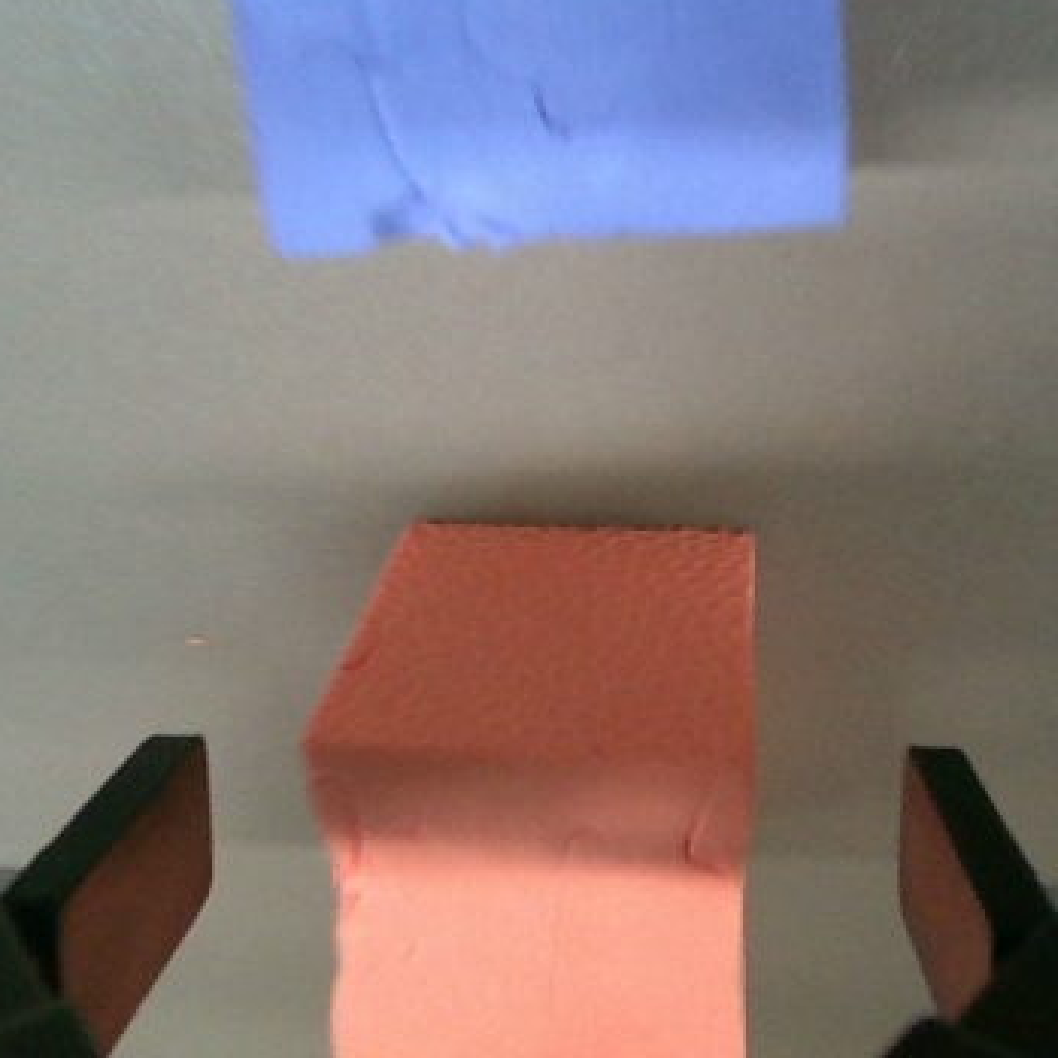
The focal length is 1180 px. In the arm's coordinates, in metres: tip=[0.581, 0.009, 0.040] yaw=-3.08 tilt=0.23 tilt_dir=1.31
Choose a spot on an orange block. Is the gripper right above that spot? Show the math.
Orange block: at (532, 747)
Spot straight below the gripper: (557, 811)
Error right in the image ≈ -0.001 m
Error up in the image ≈ 0.021 m
Image right, in the arm's axes = (cos(yaw), sin(yaw)) = (cos(-3.08), sin(-3.08)) = (-0.998, -0.062)
Image up, in the arm's axes = (-sin(yaw), cos(yaw)) = (0.062, -0.998)
Move = error right × image right + error up × image up = -0.001 × (-0.998, -0.062) + 0.021 × (0.062, -0.998) = (0.002, -0.021) m
Target = tip + move = (0.581, 0.009) + (0.002, -0.021) = (0.583, -0.012) m
Length of the move = √(0.002² + (-0.021)²) = 0.021 m
Lined up (within 0.02 m)? 0.021 ≥ 0.02, so no
